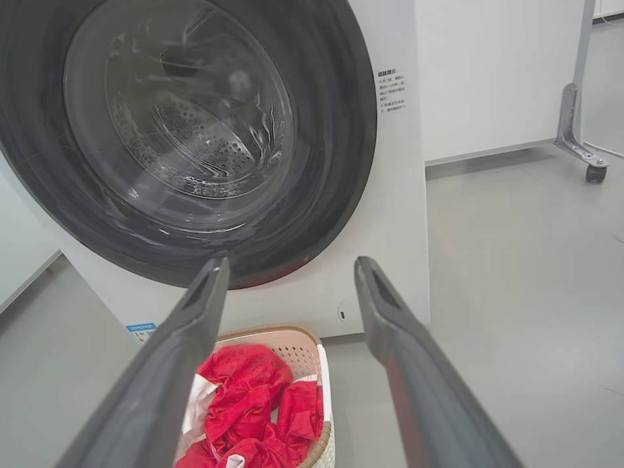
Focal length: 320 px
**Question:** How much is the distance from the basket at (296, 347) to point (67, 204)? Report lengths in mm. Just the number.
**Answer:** 419

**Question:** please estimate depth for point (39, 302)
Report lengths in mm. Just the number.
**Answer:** 1231

